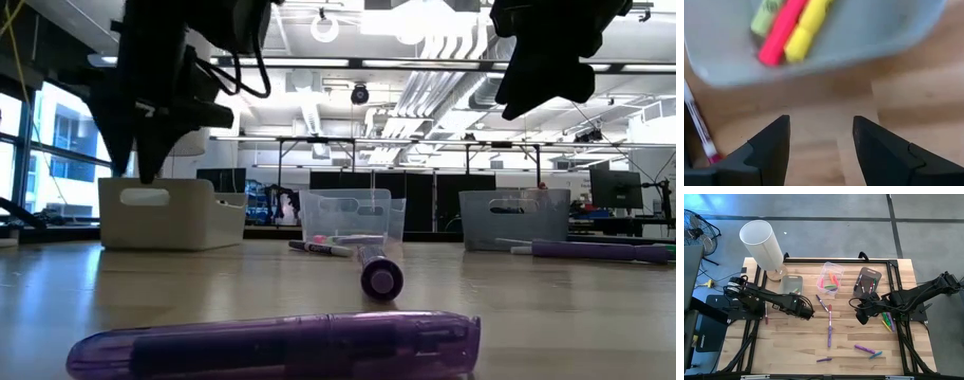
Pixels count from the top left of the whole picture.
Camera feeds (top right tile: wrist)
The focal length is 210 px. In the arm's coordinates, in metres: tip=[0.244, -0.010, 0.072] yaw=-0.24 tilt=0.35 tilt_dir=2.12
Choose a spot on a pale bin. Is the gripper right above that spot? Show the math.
Pale bin: at (813, 50)
Where the gripper would land: (839, 103)
Offset right in the picture ≈ -0.023 m
Offset up in the picture ≈ 0.046 m
Picture right, in the arm's axes = (cos(yaw), sin(yaw)) = (cos(-0.24), sin(-0.24)) = (0.971, -0.238)
Picture up, in the arm's axes = (-sin(yaw), cos(yaw)) = (0.238, 0.971)
Move = offset right · picture right + offset up · picture up = -0.023 · (0.971, -0.238) + 0.046 · (0.238, 0.971) = (-0.011, 0.050) m
New position = tip + move = (0.244, -0.010) + (-0.011, 0.050) = (0.233, 0.040) m
Length of the move = √((-0.011)² + 0.050²) = 0.051 m
Lined up (within 0.02 m)? 0.051 ≥ 0.02, so no
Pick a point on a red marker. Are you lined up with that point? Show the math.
Red marker: at (695, 120)
Where the gripper would land: (839, 103)
Offset right in the picture ≈ -0.157 m
Offset up in the picture ≈ -0.026 m
Picture right, in the arm's axes = (cos(yaw), sin(yaw)) = (cos(-0.24), sin(-0.24)) = (0.971, -0.238)
Picture up, in the arm's axes = (-sin(yaw), cos(yaw)) = (0.238, 0.971)
Move = offset right · picture right + offset up · picture up = -0.157 · (0.971, -0.238) + (-0.026) · (0.238, 0.971) = (-0.159, 0.012) m
New position = tip + move = (0.244, -0.010) + (-0.159, 0.012) = (0.085, 0.002) m
Length of the move = √((-0.159)² + 0.012²) = 0.159 m
Lined up (within 0.02 m)? 0.159 ≥ 0.02, so no
